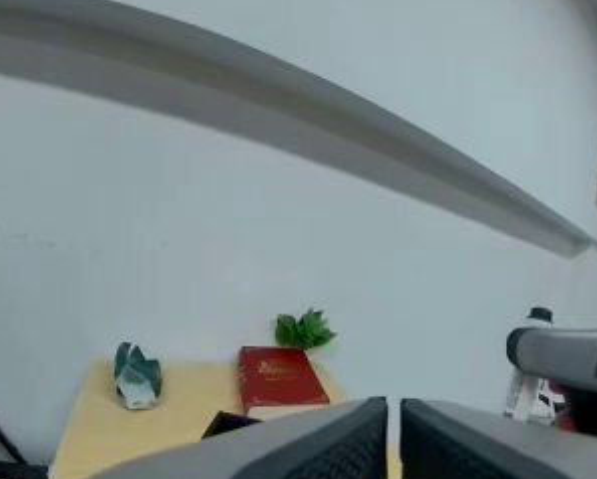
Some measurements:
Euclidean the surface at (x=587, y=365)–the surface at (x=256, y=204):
30.9 inches
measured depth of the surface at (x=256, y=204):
32.3 inches
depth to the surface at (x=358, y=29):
26.8 inches
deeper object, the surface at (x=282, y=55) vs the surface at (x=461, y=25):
the surface at (x=461, y=25)
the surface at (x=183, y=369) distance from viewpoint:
29.8 inches
